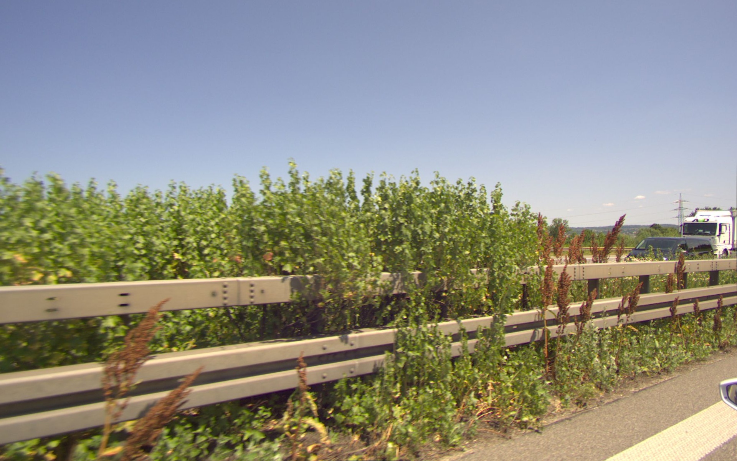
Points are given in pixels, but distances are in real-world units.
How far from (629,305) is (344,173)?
337cm

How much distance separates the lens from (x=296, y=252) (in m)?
2.88

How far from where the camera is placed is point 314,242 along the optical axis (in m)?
2.66

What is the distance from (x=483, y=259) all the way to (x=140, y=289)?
2.80m

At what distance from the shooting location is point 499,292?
3.60 meters

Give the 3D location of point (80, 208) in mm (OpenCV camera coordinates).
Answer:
(-2745, -228, 3571)

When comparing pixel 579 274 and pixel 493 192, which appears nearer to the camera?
pixel 493 192

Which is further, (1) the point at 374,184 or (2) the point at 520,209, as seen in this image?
(2) the point at 520,209

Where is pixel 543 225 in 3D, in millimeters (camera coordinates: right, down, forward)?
(2004, -91, 4399)

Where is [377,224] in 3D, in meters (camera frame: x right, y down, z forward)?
(0.05, -0.07, 3.38)

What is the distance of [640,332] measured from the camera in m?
5.13

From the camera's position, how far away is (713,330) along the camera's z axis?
5409 mm

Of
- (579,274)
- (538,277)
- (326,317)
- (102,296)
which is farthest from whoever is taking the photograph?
(579,274)

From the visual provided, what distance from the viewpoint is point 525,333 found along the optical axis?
3807 mm

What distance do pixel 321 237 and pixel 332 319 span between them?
0.62 m

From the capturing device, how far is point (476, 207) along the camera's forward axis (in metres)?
3.44

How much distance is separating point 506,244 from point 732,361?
11.4ft

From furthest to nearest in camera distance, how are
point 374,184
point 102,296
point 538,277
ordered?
1. point 538,277
2. point 374,184
3. point 102,296

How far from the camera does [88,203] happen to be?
3356mm

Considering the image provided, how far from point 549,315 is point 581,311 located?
517 millimetres

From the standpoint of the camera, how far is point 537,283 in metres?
4.14

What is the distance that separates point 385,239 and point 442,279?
59 centimetres

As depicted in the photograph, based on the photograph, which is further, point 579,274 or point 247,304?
point 579,274
